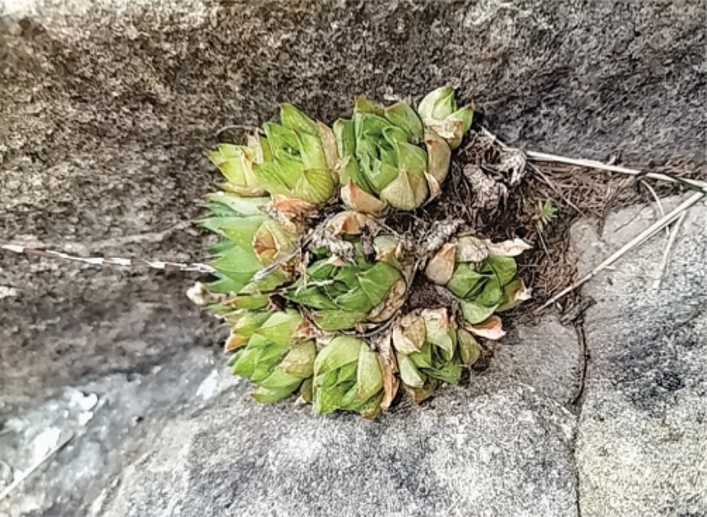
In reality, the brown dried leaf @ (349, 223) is 0.9 cm wide.
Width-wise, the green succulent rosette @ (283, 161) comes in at 4.8 cm.
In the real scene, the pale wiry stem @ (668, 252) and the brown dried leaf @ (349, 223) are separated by 13.9 cm, point to point.
